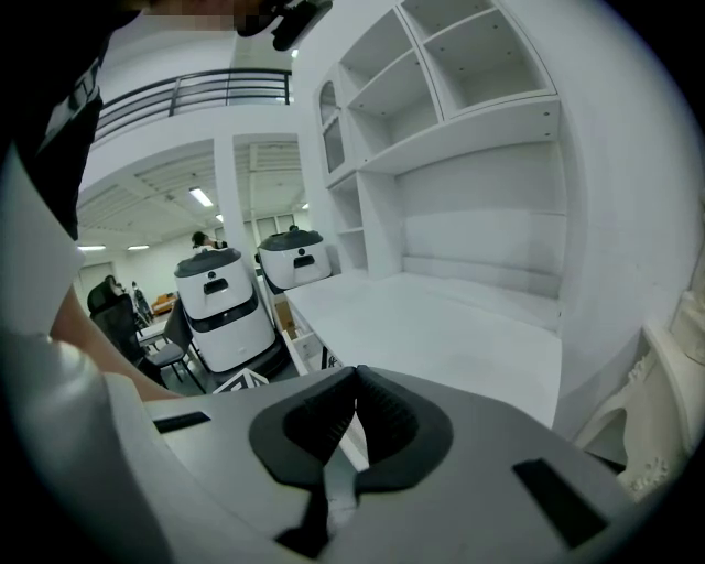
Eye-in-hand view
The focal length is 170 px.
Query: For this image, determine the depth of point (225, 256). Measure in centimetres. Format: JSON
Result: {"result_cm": 100.3}
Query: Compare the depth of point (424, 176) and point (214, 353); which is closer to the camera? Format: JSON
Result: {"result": "point (424, 176)"}
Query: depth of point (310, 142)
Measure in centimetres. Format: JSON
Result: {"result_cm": 141.8}
